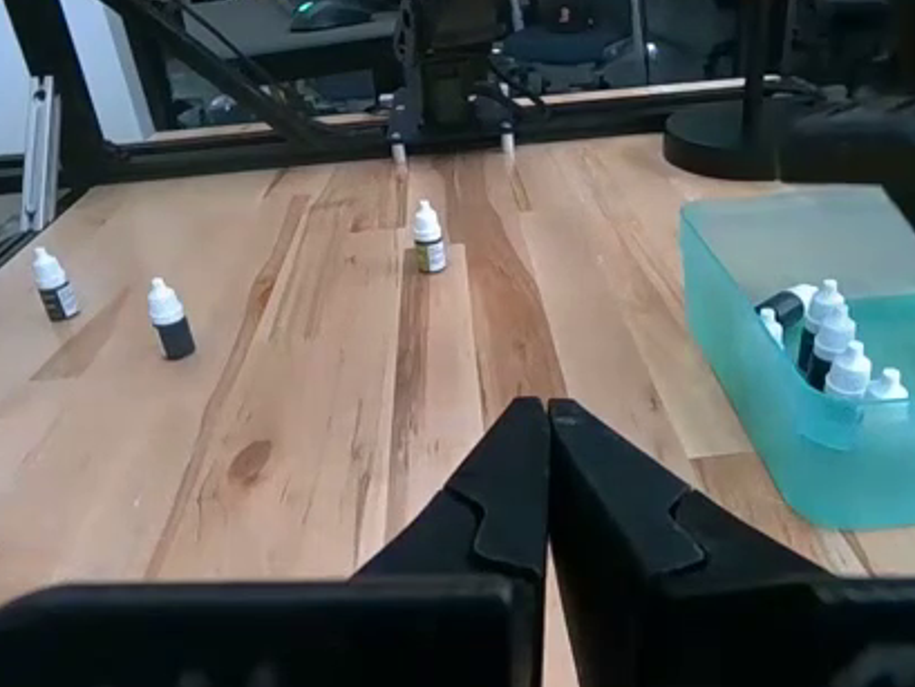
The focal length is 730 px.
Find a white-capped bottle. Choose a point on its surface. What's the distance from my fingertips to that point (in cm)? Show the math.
Where the fingertips would meet: pixel (551, 426), depth ≈ 10.9 cm
White-capped bottle: pixel (50, 276), depth ≈ 46.6 cm
Forward = object depth − fingertip depth = 46.6 − 10.9 = 35.7 cm
Right of the fingertips ≈ -28.8 cm
Down from the fingertips ≈ -3.5 cm
Straight-line distance = √(forward² + right² + down²) = √(35.7² + (-28.8)² + (-3.5)²) = 46.0 cm
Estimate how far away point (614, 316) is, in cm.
42.8
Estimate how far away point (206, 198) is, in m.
0.677
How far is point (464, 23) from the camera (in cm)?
64.9
